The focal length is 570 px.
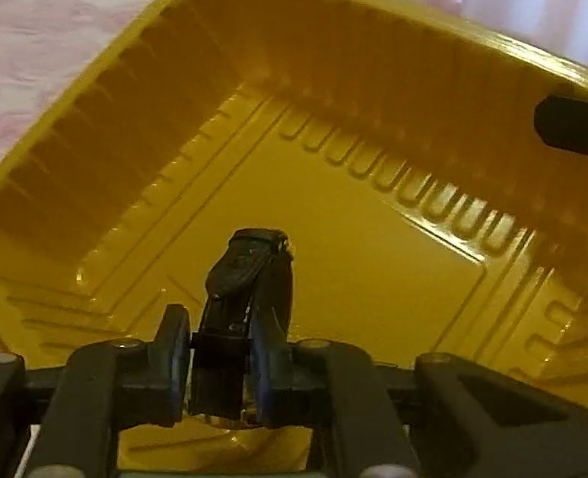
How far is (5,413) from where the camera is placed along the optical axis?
0.260ft

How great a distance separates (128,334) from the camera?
256 millimetres

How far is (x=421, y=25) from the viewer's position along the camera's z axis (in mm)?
215

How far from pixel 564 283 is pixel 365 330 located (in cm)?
8.5

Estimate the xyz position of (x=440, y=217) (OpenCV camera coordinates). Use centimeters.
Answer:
(6.5, -0.9, 24.6)

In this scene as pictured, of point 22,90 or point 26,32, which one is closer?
point 22,90

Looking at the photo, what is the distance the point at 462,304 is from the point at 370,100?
0.10m

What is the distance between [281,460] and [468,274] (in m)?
0.11

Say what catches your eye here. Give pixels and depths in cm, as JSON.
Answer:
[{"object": "yellow plastic tray", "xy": [315, 125], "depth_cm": 28.8}]

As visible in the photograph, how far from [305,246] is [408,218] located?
4.8 cm

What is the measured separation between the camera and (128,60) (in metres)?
0.27

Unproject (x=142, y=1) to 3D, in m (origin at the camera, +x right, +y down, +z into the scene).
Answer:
(-0.189, -0.302, 0.659)

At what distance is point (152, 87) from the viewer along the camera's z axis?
281 mm

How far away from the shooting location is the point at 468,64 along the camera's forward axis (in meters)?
0.21

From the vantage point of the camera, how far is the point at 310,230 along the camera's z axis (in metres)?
0.26

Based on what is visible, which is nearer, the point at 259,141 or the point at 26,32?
the point at 259,141

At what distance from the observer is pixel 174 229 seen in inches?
11.13

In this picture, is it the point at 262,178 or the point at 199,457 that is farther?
the point at 262,178
